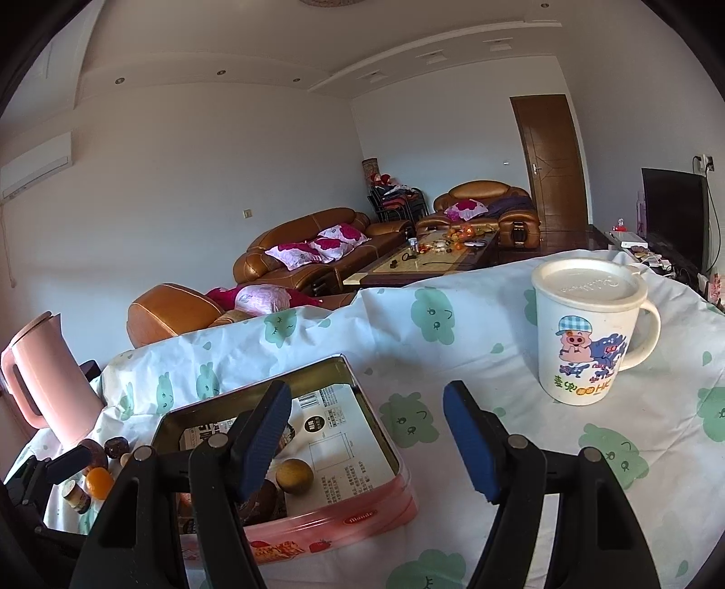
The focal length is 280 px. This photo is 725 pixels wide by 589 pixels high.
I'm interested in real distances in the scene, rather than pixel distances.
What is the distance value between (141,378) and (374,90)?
5.019 metres

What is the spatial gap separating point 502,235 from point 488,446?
3.284 metres

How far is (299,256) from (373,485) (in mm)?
2388

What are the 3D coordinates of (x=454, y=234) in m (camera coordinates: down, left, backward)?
(-0.594, -0.675, -1.995)

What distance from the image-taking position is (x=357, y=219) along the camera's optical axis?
3643 millimetres

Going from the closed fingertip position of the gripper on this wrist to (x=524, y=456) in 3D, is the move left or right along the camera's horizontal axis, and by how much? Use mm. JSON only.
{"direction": "right", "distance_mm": 45}

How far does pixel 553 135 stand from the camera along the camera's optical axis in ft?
8.853

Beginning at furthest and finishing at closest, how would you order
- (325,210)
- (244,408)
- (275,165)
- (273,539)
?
(325,210) > (275,165) > (244,408) > (273,539)

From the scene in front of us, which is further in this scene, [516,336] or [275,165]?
[275,165]

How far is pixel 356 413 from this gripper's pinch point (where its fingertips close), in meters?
0.120

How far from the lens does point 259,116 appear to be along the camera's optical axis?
2.593 metres

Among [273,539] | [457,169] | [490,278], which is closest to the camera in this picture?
[273,539]

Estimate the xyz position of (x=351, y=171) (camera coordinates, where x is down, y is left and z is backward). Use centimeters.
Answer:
(-221.3, 22.7, -399.7)

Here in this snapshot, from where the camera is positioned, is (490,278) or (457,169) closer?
(490,278)

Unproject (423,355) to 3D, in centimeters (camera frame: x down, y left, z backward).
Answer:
(4.3, -5.8, -27.3)

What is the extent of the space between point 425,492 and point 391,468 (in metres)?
0.031

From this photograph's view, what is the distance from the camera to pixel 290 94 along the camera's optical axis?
2.879m

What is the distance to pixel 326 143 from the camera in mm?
3544

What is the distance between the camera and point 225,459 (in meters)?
0.065

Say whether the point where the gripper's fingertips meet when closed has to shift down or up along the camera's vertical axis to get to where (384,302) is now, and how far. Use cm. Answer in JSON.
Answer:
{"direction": "up", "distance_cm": 4.7}

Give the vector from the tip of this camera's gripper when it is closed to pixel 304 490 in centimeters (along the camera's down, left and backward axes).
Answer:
(8.8, 4.4, -3.3)

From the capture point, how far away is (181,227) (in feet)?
6.820

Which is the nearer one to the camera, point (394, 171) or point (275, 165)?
point (275, 165)

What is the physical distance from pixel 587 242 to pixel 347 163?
368.6cm

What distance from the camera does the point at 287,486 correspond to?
0.156 metres

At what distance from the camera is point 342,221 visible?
3.415m

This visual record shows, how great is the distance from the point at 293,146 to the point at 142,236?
2233mm
